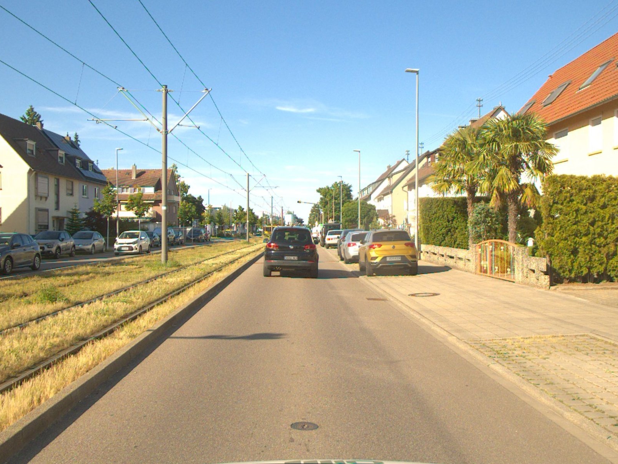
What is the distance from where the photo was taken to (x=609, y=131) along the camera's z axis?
78.5ft

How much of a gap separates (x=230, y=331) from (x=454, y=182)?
18.6 metres

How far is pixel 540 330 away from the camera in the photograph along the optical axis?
952 centimetres

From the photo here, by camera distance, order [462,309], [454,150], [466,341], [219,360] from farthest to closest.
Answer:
[454,150], [462,309], [466,341], [219,360]

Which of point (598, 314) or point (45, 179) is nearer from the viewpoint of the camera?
point (598, 314)

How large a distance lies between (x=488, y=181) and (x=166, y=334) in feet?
52.4

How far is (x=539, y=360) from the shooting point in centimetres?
749

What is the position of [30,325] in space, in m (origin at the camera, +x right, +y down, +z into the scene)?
(-4.24, 1.36, 9.47)

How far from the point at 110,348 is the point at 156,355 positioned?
1.83 ft

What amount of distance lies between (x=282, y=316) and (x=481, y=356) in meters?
4.35

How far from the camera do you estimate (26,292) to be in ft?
49.5

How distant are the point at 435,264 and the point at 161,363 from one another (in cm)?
1978

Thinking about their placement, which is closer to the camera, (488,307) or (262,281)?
(488,307)

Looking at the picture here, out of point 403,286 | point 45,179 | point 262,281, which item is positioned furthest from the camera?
point 45,179

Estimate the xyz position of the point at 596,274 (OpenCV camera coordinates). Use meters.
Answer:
(7.23, 1.01, 15.76)

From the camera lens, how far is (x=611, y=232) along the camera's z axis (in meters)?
15.6

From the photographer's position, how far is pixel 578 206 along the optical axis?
1540 centimetres

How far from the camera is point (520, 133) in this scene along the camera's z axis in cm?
2176

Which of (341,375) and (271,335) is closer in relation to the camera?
(341,375)

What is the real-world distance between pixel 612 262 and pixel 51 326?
12906 millimetres

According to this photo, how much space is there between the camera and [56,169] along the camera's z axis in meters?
59.1

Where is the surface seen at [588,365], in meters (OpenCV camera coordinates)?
(3.17, 1.44, 7.13)

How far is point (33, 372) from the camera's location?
21.3 feet
